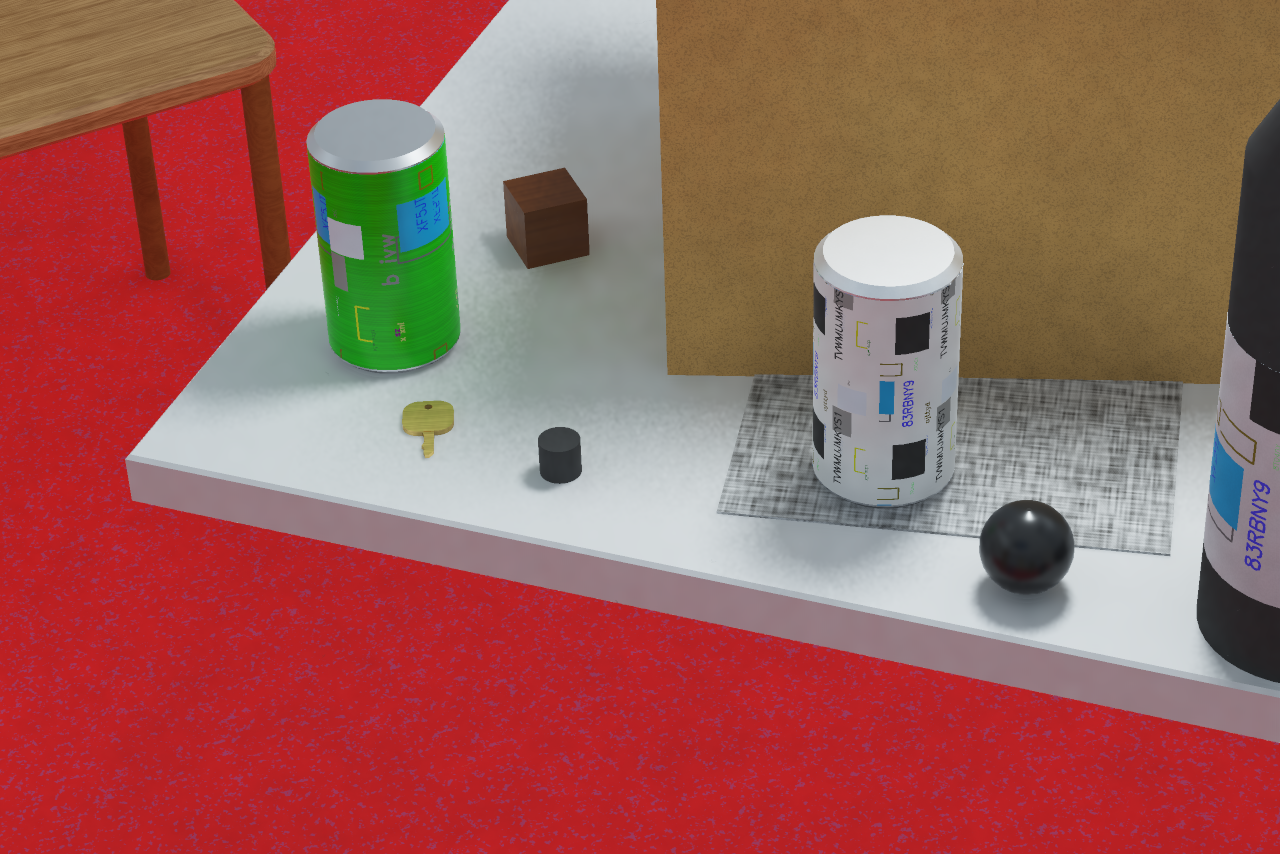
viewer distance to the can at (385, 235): 4.5 ft
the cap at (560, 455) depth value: 4.4 ft
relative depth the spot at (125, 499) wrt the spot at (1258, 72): 5.3 ft
